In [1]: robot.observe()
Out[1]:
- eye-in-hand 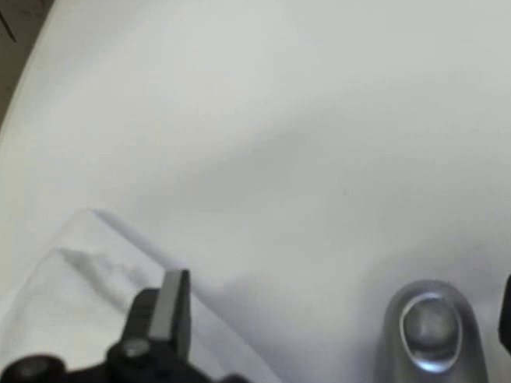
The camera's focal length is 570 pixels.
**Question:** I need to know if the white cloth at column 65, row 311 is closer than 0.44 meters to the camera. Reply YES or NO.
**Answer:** YES

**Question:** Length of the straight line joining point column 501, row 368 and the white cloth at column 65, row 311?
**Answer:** 0.148 meters

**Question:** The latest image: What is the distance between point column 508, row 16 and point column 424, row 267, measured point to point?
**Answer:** 0.079 meters

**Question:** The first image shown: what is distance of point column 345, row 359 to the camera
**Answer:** 0.192 meters

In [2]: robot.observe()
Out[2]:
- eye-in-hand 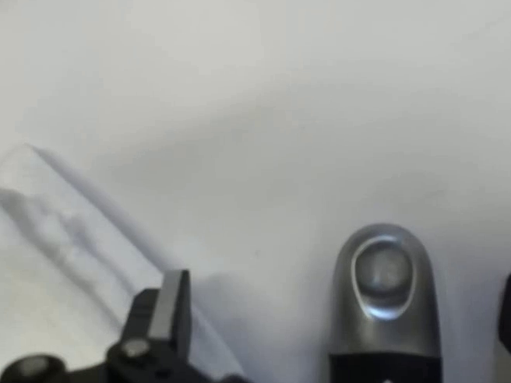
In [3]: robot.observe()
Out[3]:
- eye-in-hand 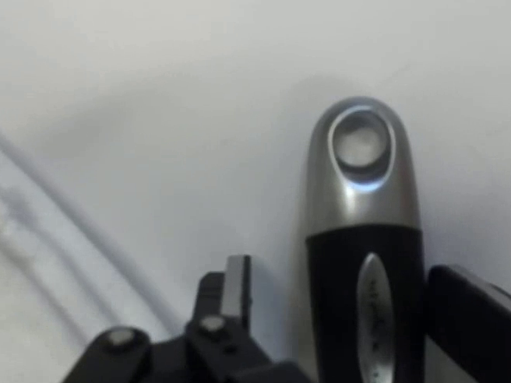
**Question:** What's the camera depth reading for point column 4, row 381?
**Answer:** 0.154 meters

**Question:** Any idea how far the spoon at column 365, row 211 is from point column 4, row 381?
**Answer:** 0.109 meters

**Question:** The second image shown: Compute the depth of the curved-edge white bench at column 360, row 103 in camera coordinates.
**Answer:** 0.172 meters

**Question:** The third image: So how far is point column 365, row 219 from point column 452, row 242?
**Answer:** 0.040 meters

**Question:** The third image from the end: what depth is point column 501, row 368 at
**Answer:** 0.180 meters

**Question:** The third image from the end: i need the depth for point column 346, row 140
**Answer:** 0.187 meters

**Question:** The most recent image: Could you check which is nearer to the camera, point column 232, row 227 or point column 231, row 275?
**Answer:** Point column 231, row 275

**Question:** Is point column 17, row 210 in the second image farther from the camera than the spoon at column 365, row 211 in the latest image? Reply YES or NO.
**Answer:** YES

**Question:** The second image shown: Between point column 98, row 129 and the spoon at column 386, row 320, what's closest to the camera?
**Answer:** The spoon at column 386, row 320

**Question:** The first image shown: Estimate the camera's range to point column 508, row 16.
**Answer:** 0.173 meters

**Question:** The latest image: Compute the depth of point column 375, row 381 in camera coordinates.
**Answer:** 0.145 meters

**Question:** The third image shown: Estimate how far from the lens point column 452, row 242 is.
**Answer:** 0.171 meters

